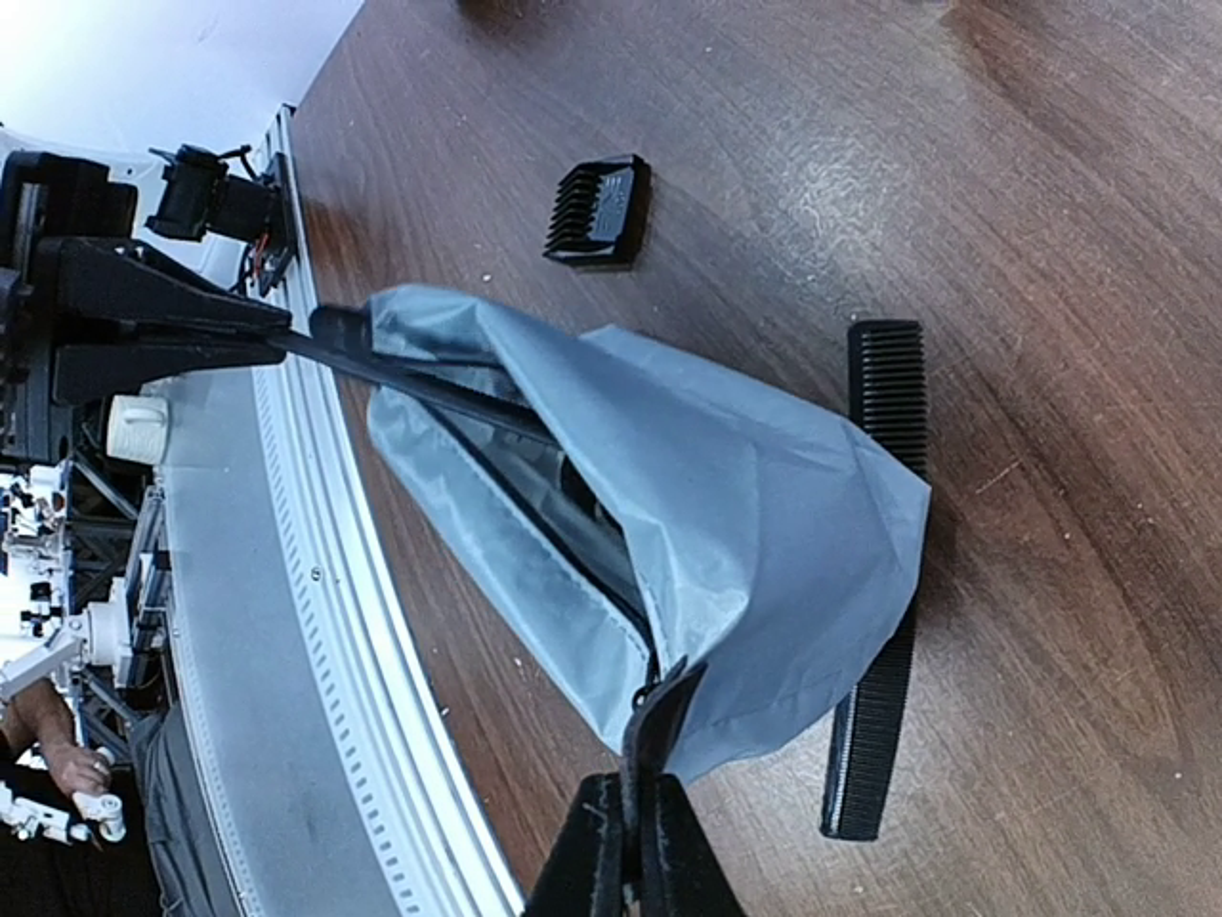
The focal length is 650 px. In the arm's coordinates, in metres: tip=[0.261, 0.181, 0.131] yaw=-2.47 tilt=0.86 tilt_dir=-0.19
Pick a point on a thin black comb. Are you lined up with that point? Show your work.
Thin black comb: at (888, 402)
Where the gripper would land, going straight down: (735, 752)
Offset right in the image: about 0.015 m
Offset up in the image: about 0.088 m
Image right, in the arm's axes = (cos(yaw), sin(yaw)) = (cos(-2.47), sin(-2.47)) = (-0.783, -0.622)
Image up, in the arm's axes = (-sin(yaw), cos(yaw)) = (0.622, -0.783)
Move = offset right * image right + offset up * image up = 0.015 * (-0.783, -0.622) + 0.088 * (0.622, -0.783) = (0.043, -0.078) m
Target = tip + move = (0.261, 0.181) + (0.043, -0.078) = (0.304, 0.103) m
Length of the move = sqrt(0.043^2 + (-0.078)^2) = 0.089 m
Lined up (within 0.02 m)? 0.089 >= 0.02, so no
